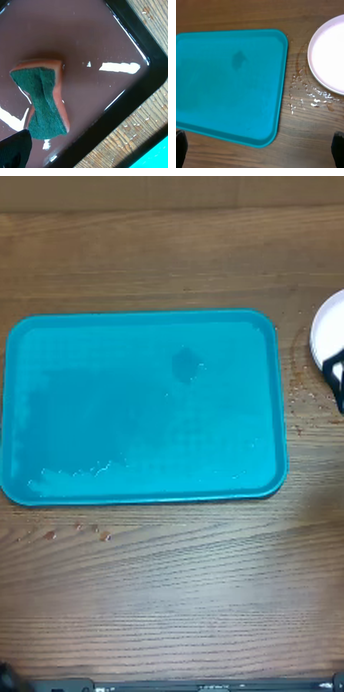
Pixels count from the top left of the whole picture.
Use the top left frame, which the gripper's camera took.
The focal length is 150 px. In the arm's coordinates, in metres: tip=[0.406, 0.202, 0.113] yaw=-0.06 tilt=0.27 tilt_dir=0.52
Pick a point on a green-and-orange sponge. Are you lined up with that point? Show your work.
Green-and-orange sponge: at (41, 105)
Spot straight below the gripper: (84, 84)
Offset right in the picture: about -0.051 m
Offset up in the picture: about -0.013 m
Picture right, in the arm's axes = (cos(yaw), sin(yaw)) = (cos(-0.06), sin(-0.06)) = (0.998, -0.060)
Picture up, in the arm's axes = (-sin(yaw), cos(yaw)) = (0.060, 0.998)
Move = offset right * picture right + offset up * picture up = -0.051 * (0.998, -0.060) + (-0.013) * (0.060, 0.998) = (-0.052, -0.010) m
New position = tip + move = (0.406, 0.202) + (-0.052, -0.010) = (0.354, 0.192) m
Distance to move = sqrt((-0.052)^2 + (-0.010)^2) = 0.053 m
Lined up (within 0.02 m)? 0.053 >= 0.02, so no
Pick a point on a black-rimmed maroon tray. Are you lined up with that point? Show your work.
Black-rimmed maroon tray: at (151, 56)
Spot straight below the gripper: (84, 84)
Offset right in the picture: about 0.086 m
Offset up in the picture: about 0.037 m
Picture right, in the arm's axes = (cos(yaw), sin(yaw)) = (cos(-0.06), sin(-0.06)) = (0.998, -0.060)
Picture up, in the arm's axes = (-sin(yaw), cos(yaw)) = (0.060, 0.998)
Move = offset right * picture right + offset up * picture up = 0.086 * (0.998, -0.060) + 0.037 * (0.060, 0.998) = (0.088, 0.032) m
New position = tip + move = (0.406, 0.202) + (0.088, 0.032) = (0.494, 0.234) m
Distance to move = sqrt(0.088^2 + 0.032^2) = 0.094 m
Lined up (within 0.02 m)? 0.094 >= 0.02, so no
